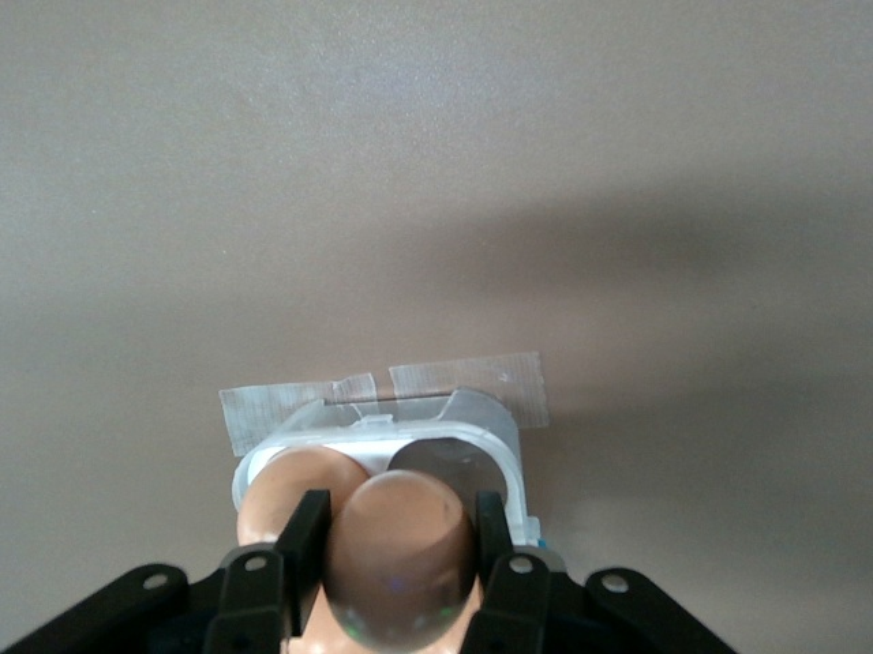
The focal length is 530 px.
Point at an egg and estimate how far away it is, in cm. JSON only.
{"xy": [295, 470], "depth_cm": 16.3}
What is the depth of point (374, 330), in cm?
20.0
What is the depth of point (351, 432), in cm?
17.0
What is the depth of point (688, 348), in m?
0.184
